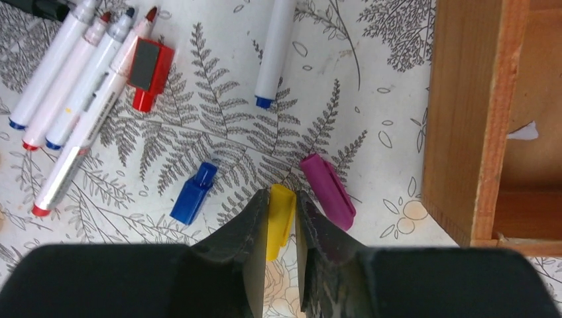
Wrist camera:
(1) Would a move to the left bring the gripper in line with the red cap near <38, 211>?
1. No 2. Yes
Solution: 2.
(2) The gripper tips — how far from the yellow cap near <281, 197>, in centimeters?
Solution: 0.6 centimeters.
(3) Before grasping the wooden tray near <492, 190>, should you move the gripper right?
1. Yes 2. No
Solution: 1.
